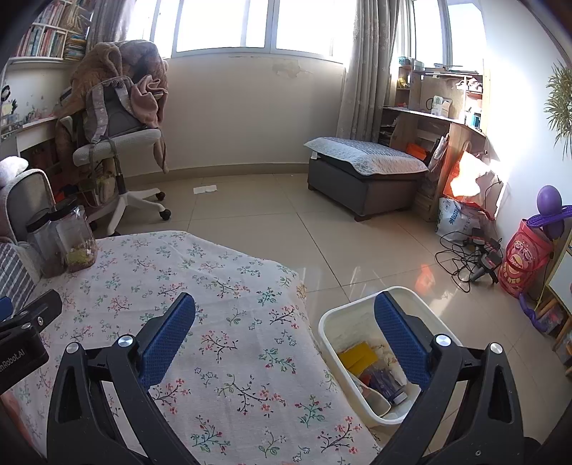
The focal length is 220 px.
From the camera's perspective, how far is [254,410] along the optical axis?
0.195 metres

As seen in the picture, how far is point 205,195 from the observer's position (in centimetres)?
138.7

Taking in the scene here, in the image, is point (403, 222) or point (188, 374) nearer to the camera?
point (188, 374)

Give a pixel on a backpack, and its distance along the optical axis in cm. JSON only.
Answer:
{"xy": [123, 112], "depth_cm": 74.7}

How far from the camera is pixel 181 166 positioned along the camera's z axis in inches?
64.39

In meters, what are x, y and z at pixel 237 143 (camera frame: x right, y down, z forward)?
(-0.393, -0.734, 1.664)

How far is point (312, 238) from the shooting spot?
1019 mm

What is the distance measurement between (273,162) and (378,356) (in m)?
1.690

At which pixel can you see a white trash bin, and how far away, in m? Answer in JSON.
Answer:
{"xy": [329, 322], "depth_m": 0.343}

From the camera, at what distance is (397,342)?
0.262 feet

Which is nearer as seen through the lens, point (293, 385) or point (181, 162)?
point (293, 385)

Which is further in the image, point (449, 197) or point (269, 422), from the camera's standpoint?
point (449, 197)

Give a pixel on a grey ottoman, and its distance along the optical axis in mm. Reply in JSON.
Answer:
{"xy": [388, 195], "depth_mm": 1167}

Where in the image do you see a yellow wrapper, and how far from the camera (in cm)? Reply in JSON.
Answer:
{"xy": [358, 354], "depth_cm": 41.4}

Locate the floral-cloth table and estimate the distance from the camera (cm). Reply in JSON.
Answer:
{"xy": [215, 304], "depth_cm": 33.6}

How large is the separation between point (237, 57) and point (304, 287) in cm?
172.9

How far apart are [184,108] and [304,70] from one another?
39.84 inches

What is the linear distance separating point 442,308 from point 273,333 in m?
0.716

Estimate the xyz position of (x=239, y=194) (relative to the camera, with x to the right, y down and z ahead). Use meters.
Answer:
(-0.306, -0.256, 1.408)

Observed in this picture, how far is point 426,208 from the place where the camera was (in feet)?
4.093

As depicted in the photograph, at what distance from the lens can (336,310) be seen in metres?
0.339

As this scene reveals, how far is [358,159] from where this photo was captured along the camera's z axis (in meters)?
1.014
